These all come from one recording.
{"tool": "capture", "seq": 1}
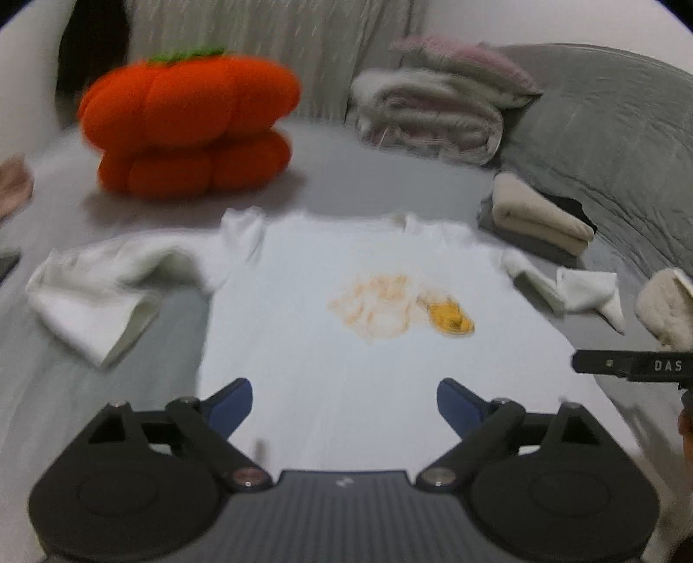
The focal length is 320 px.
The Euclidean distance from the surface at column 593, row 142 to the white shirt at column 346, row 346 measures 998 mm.
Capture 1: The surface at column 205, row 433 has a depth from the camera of 77 mm.
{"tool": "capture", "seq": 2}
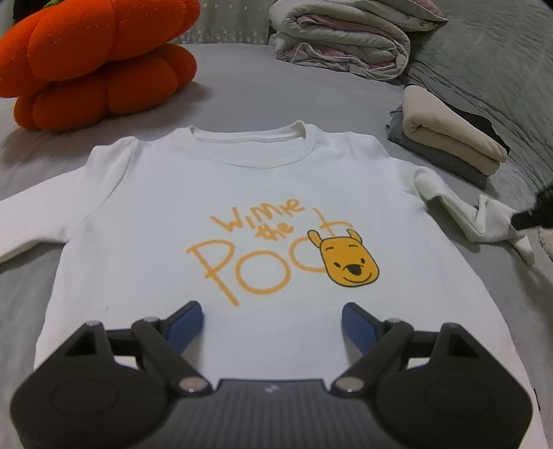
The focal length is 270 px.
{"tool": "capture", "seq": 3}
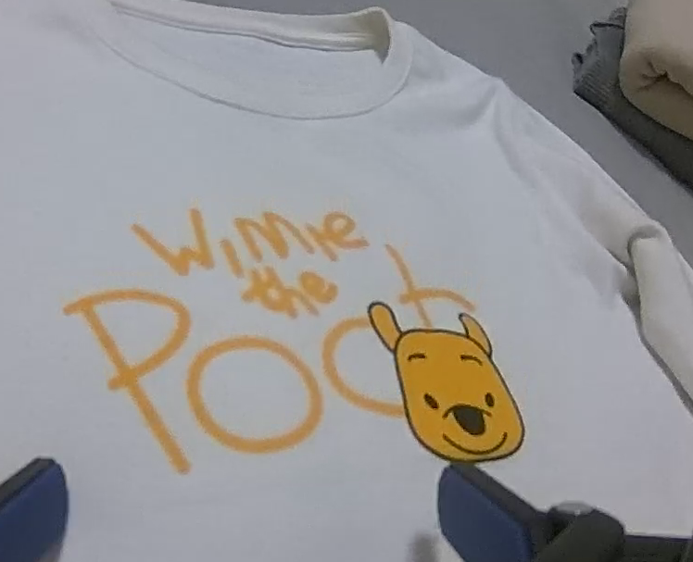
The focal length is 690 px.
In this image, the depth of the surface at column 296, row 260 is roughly 217 mm.
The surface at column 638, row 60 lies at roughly 388 mm from the camera.
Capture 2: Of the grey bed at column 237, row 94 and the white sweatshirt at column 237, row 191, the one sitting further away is the grey bed.
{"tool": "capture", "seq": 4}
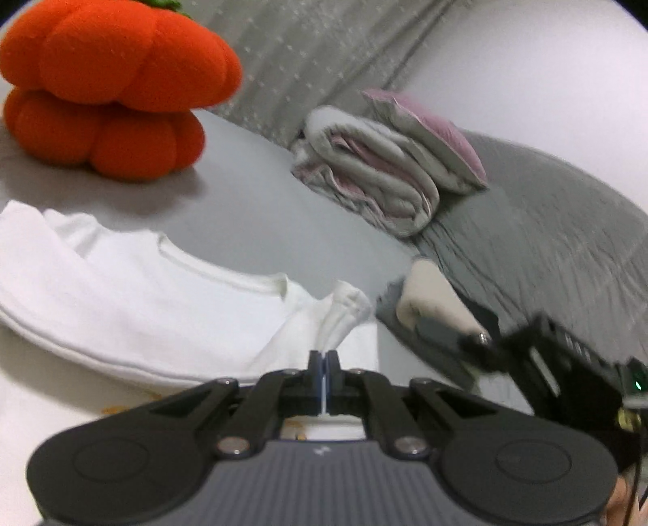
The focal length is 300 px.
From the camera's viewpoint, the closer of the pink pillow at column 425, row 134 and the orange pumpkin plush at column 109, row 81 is the orange pumpkin plush.
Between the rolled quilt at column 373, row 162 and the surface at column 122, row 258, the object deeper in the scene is the rolled quilt at column 373, row 162.
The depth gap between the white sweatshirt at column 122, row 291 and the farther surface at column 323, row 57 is 1587 mm.
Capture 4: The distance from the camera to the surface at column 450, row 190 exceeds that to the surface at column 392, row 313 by 612 mm.
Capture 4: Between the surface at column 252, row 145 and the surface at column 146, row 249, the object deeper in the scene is the surface at column 252, row 145.
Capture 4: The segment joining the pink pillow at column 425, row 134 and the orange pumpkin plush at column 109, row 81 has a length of 912 mm.
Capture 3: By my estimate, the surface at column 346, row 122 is 280 mm from the camera.
